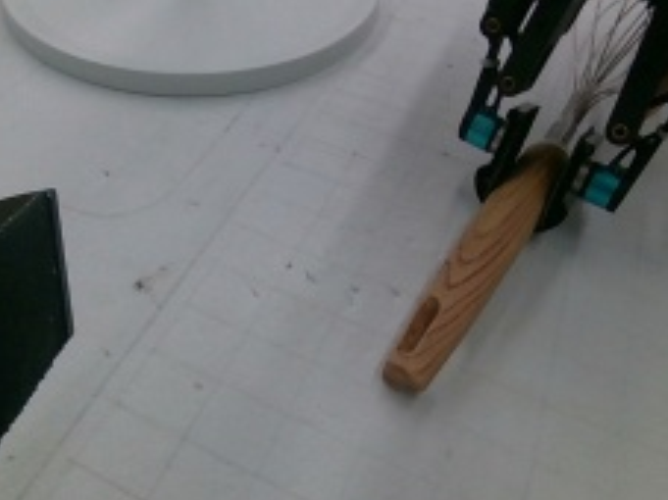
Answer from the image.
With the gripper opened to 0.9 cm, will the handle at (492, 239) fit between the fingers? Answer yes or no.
No.
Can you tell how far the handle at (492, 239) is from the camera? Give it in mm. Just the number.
223
